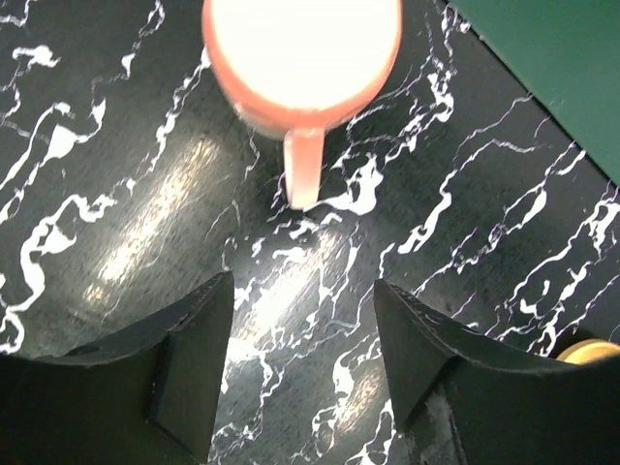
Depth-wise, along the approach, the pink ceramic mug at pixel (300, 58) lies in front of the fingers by three inches.
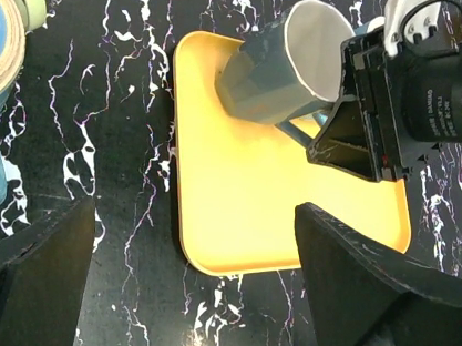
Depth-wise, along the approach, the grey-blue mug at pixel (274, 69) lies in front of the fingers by seven inches.
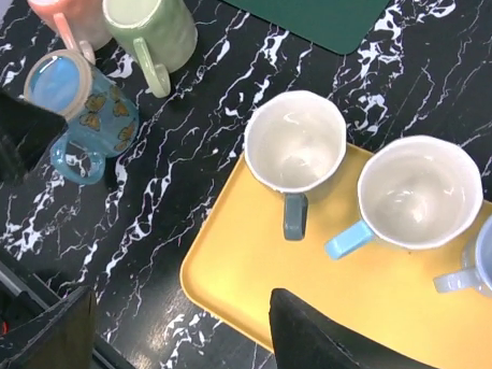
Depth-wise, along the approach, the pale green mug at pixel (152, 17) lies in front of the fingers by fifteen inches.
